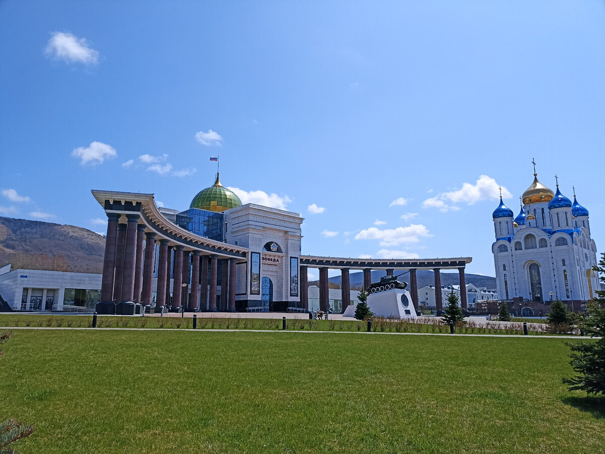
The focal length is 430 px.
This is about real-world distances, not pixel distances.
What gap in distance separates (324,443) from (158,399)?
455cm

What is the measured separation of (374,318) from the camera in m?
40.8

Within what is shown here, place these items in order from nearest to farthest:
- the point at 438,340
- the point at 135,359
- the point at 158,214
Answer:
the point at 135,359 < the point at 438,340 < the point at 158,214

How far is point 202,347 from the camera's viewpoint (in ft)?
59.4

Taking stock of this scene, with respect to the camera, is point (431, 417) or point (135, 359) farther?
point (135, 359)

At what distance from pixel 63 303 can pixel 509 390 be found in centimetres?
7593

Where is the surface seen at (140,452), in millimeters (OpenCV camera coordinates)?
(-2748, 3821, 7363)

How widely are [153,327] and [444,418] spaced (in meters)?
23.3

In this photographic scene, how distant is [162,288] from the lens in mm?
56062

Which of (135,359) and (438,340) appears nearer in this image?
(135,359)

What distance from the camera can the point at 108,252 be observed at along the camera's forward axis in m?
44.8

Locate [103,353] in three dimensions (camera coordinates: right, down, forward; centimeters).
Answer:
(-728, 463, 1589)

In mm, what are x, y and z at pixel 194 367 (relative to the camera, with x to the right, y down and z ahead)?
(-3433, 4486, 13852)

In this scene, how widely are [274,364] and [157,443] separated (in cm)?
734

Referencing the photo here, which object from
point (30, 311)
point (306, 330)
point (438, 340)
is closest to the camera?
point (438, 340)

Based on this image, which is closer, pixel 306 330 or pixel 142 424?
pixel 142 424

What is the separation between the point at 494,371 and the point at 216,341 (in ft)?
39.9

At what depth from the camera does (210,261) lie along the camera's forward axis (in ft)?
242

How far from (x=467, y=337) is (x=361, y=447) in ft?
69.4

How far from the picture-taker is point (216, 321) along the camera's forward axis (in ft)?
108

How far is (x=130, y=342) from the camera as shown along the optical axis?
63.1 ft

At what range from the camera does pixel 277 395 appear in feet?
35.8

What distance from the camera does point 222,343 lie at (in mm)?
19953
